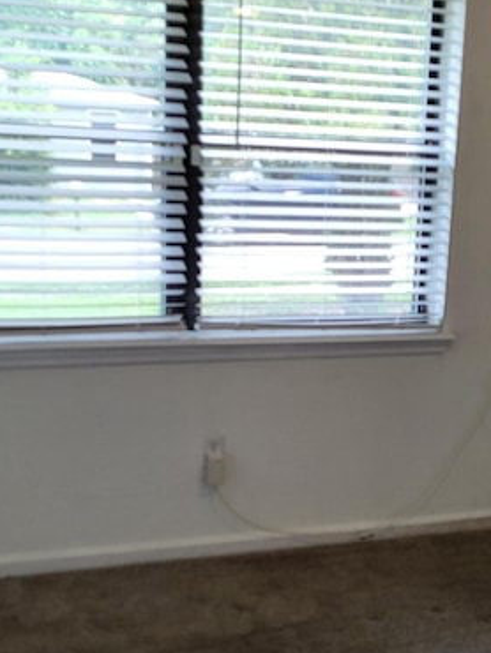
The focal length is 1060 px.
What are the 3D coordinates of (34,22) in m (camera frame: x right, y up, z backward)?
(-0.59, 0.85, -3.14)

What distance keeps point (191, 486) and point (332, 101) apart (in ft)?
4.35

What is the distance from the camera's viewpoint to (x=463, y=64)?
356 cm

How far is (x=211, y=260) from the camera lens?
341 centimetres

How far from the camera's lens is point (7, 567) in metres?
3.32

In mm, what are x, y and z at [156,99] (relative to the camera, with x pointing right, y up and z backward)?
(-262, 672, -3280)

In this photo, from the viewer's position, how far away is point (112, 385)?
337cm

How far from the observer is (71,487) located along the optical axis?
11.1 feet

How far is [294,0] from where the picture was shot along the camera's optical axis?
3.37 meters

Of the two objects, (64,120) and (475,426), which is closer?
(64,120)

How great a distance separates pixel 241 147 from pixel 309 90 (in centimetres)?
29

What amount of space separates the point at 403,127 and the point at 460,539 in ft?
4.75

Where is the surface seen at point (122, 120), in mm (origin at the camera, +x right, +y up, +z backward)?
(-360, 605, -3260)

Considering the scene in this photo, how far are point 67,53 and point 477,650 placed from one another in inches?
81.2

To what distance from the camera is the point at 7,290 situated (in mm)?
3224

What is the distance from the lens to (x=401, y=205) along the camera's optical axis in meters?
3.59

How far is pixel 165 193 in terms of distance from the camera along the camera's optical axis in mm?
3334

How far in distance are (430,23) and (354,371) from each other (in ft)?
3.82

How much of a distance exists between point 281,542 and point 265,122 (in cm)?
139
